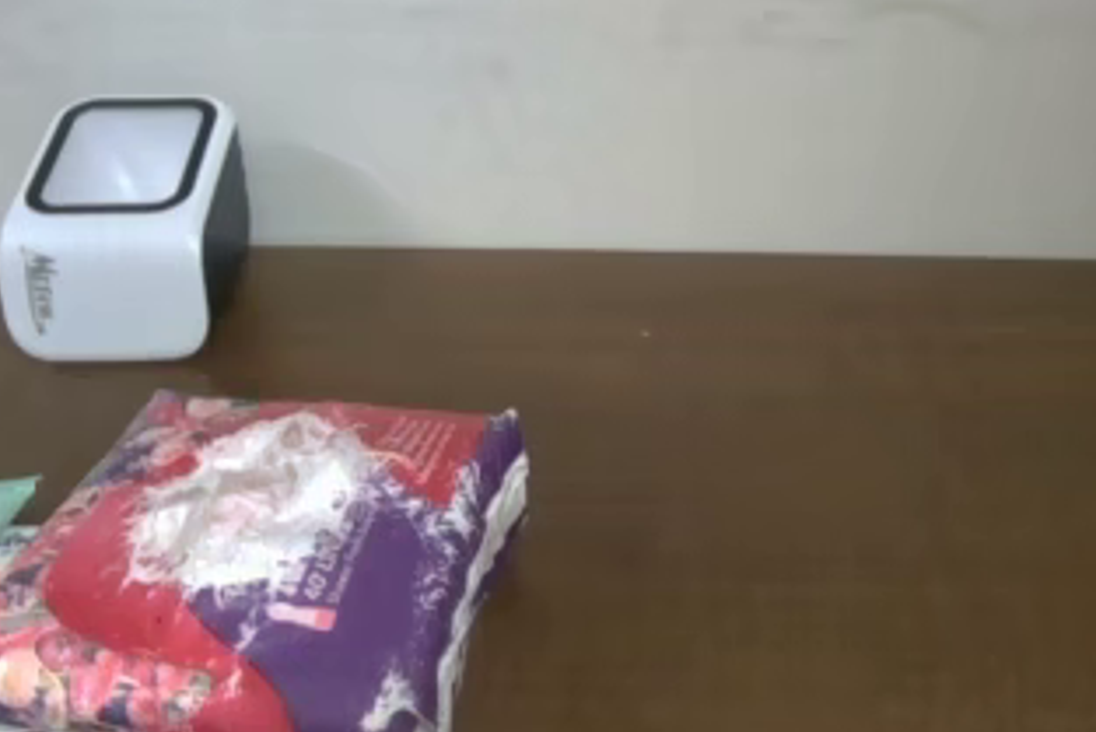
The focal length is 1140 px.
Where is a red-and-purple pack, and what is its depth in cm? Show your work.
Location: (218, 628)
Endpoints: (15, 561), (471, 619)
Apparent size = √((471 − 15)² + (619 − 561)²) = 460 px
Physical size ≈ 12.0 cm
Depth = focal length × physical size ÷ apparent size = 1140 × 12.0 ÷ 460 = 29.7 cm
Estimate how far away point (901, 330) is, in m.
0.547
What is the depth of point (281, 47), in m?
0.575
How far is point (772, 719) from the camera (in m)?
0.329
